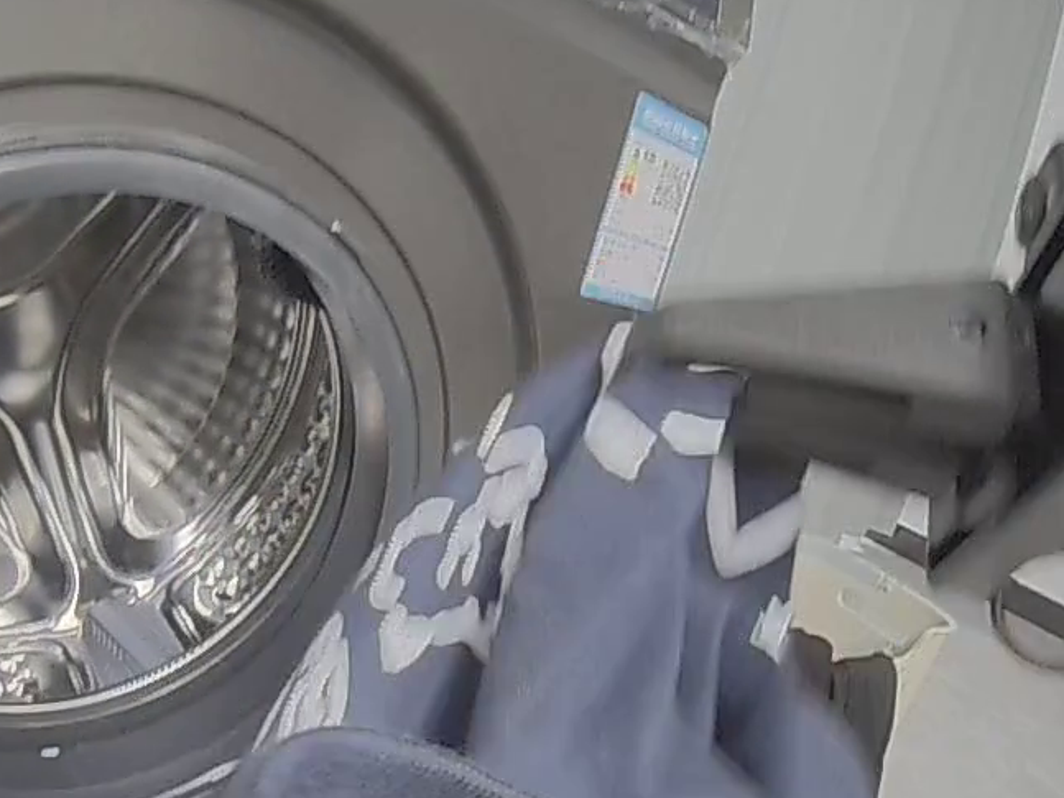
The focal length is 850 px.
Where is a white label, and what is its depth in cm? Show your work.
Location: (660, 150)
Endpoints: (614, 304), (676, 108)
Apparent size = √((676 − 614)² + (304 − 108)²) = 206 px
Actual size ≈ 11.6 cm
Depth = focal length × actual size / apparent size = 850 × 11.6 / 206 = 47.9 cm
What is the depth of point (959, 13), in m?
1.670
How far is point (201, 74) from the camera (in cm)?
30.4
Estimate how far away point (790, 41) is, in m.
1.365
